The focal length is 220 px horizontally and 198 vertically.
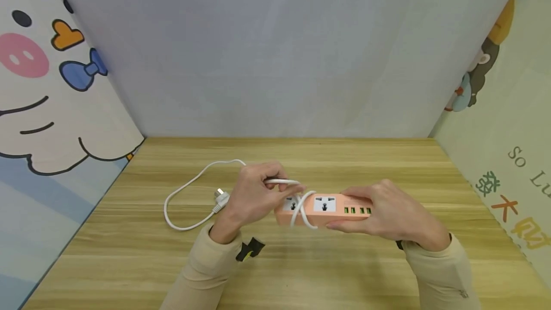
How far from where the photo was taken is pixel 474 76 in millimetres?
593

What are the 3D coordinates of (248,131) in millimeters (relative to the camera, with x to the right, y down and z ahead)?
(-108, -92, 763)

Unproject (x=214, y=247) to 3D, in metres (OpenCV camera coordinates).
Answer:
(-0.090, 0.140, 0.303)

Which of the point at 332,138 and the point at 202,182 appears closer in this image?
the point at 202,182

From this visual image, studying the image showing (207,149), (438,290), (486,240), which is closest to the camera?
(438,290)

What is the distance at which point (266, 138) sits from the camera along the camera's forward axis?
775 millimetres

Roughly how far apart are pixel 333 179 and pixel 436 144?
40.6 centimetres

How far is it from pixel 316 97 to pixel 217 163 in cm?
36.7

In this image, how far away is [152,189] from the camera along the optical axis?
619 mm

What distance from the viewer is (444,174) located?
2.081ft

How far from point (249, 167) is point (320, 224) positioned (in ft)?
0.485

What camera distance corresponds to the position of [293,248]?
0.489 meters

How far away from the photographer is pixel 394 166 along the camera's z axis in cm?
66.3

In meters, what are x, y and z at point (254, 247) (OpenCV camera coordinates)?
(-0.042, 0.174, 0.375)

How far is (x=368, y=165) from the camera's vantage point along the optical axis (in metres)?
0.666

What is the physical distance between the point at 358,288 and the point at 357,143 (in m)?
0.474

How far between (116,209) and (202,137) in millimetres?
340

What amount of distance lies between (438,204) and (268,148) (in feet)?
1.645

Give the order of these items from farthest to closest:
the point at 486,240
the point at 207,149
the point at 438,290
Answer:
the point at 207,149 → the point at 486,240 → the point at 438,290

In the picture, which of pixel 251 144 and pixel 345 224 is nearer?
pixel 345 224

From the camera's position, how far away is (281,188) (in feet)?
1.086

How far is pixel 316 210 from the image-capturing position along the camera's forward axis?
1.109 feet
